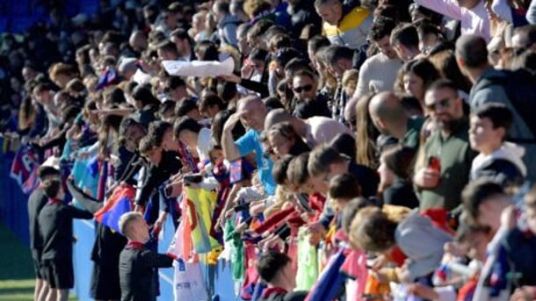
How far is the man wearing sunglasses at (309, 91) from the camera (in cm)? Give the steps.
Opposite edges: (306, 70), (306, 118)
True size: about 35.7 cm
Size in the image = 118 - 70 = 48 px
Focal length: about 2870 px
Depth = focal length * true size / size in the image = 2870 * 35.7 / 48 = 2134.6 cm
